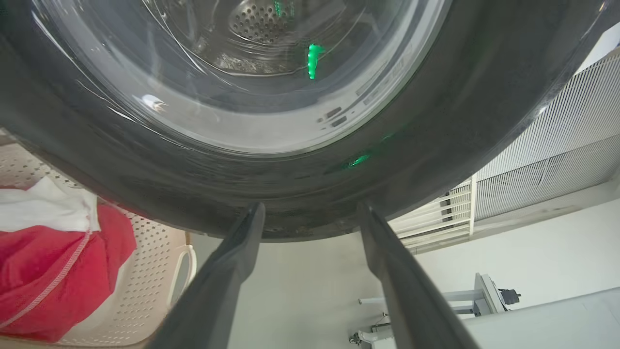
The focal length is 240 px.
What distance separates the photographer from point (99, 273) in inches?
11.73

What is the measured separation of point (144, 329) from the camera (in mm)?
328

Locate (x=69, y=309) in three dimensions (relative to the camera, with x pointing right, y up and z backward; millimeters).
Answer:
(-280, -166, -254)

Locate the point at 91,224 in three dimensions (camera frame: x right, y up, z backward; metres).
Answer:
(-0.307, -0.080, -0.316)

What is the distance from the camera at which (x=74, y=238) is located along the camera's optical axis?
0.292 metres

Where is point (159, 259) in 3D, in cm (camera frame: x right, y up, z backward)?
(-25.7, -15.8, -39.4)

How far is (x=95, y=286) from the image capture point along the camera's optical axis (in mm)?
287

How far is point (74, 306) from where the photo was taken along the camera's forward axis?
0.848ft

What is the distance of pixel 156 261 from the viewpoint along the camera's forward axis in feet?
1.292

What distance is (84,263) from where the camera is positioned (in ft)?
0.918

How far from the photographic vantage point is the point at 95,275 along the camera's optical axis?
0.953 feet

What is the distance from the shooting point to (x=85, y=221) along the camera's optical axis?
30.4 cm
